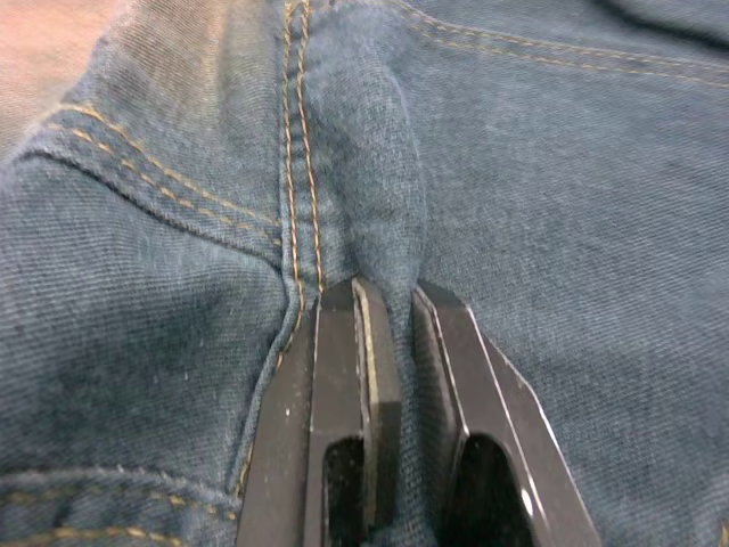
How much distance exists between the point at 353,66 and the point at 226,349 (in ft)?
0.264

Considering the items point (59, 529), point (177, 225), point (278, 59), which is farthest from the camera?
point (278, 59)

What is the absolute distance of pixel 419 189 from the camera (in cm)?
10.2

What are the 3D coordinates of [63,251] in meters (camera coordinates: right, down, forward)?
(-0.046, -0.003, 0.069)

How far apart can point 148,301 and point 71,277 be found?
11mm

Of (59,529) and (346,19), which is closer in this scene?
(59,529)

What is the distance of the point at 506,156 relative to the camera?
11.9 cm

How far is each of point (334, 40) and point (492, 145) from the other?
5.5 cm

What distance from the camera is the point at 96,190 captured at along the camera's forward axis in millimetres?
79

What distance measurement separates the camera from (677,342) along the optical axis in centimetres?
9.1

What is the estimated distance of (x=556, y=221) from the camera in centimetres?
10.8

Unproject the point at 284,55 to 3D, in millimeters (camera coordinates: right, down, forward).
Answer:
(-22, -63, 128)

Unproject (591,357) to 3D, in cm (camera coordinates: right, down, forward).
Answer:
(4.7, 1.7, 9.0)

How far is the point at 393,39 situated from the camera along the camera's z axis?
0.134 meters

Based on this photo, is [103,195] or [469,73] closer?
[103,195]

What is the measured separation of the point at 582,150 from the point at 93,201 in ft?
0.384

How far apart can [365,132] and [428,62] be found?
0.049 meters

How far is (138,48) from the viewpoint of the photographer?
0.105 metres

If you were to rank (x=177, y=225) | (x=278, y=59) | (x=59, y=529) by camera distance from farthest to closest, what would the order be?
(x=278, y=59) > (x=177, y=225) > (x=59, y=529)

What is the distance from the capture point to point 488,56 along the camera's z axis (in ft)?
0.463

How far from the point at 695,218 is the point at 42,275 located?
0.456 feet

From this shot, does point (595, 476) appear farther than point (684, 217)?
No

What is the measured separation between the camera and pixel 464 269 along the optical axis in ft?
0.342
